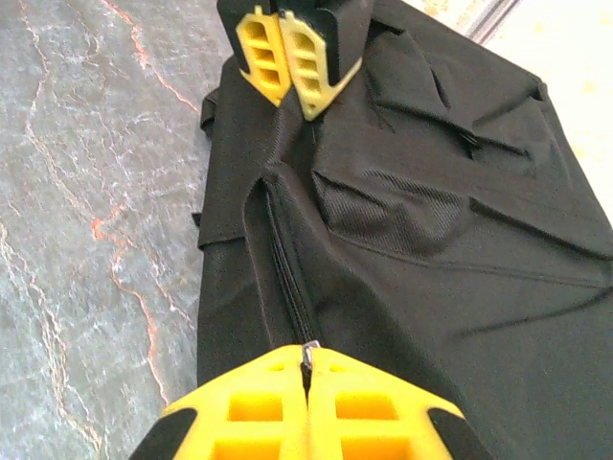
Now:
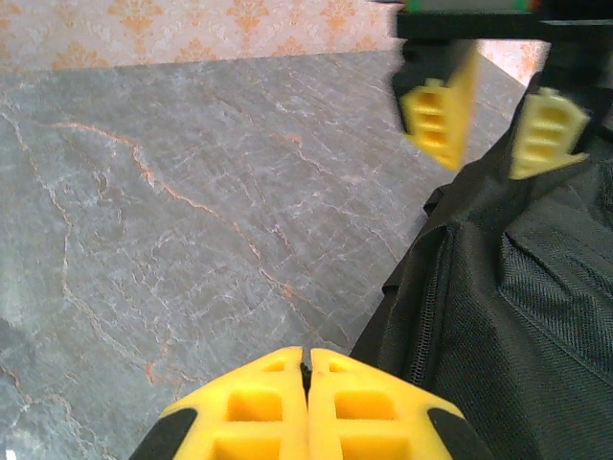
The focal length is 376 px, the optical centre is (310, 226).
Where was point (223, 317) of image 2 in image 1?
[181, 203]
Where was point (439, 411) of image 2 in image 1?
on the gripper
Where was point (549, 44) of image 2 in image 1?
moved
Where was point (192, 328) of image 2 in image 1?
[149, 203]
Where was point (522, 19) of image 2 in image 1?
moved
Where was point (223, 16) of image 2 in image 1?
out of view
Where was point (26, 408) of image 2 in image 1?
out of view
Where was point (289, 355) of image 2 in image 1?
on the gripper
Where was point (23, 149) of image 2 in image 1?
out of view
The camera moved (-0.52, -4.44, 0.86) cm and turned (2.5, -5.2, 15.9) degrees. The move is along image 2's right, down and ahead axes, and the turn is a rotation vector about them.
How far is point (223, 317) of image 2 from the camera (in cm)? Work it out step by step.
In image 1: (181, 203)
Lens distortion: small
With the camera's turn undone = (181, 203) rotated by (-2.5, 5.2, -15.9) degrees = (219, 250)
Shift in y = 250 − 317 = -67 px
Pixels from centre = 250 − 226 = 24 px
Depth = (focal length × move down − pixels from centre × move ahead) ÷ shift = (376 × (-4.44) − 24 × 0.86) ÷ (-67) = (-1669.44 − 20.64) ÷ (-67) = -1690.08 ÷ (-67) = 25.2 cm
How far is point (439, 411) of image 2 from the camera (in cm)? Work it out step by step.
In image 1: it moves with the camera, so can't triangulate
Depth by eye ≈ 6.3 cm
